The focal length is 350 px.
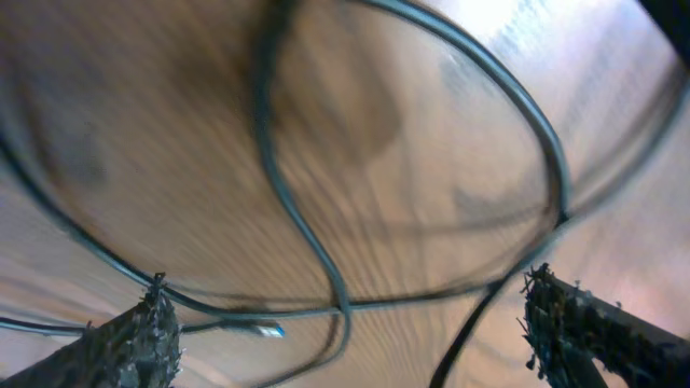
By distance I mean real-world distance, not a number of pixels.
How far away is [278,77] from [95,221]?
99 millimetres

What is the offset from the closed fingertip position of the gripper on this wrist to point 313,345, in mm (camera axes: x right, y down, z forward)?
(-20, 71, 146)

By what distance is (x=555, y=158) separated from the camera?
0.454ft

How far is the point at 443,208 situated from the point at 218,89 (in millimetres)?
102

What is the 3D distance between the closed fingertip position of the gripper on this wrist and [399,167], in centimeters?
6.3

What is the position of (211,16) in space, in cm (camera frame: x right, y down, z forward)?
(-3.4, -4.6, 9.1)

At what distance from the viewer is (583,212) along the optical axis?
164 millimetres

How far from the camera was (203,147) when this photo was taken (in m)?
0.12

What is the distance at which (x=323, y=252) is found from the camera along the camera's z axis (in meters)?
0.17

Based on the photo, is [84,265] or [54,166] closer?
[54,166]

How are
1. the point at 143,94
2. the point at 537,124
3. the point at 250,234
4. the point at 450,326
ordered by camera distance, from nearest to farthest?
the point at 143,94, the point at 537,124, the point at 250,234, the point at 450,326

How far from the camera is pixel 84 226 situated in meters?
0.14

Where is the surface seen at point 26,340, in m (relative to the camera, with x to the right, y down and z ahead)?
(-0.182, 0.085, 0.200)

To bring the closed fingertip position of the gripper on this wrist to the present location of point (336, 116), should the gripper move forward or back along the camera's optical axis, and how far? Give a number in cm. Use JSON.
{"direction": "forward", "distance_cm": 2.1}

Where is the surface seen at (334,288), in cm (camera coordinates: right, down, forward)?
(-0.4, 5.2, 19.1)

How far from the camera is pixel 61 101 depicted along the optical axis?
0.10 metres

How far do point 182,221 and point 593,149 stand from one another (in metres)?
0.17

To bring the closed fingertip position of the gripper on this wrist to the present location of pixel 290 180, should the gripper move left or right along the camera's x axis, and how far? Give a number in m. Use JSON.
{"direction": "left", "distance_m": 0.019}

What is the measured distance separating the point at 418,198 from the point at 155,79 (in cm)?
10.4

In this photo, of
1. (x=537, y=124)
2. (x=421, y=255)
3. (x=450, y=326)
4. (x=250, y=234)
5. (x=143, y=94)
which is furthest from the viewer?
(x=450, y=326)

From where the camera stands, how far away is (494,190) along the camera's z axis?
148mm

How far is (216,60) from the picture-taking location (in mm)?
99

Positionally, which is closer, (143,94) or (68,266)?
(143,94)

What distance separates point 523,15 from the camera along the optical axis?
0.10m

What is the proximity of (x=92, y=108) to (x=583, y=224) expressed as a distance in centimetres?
21.0

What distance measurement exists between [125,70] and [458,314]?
22.0 centimetres
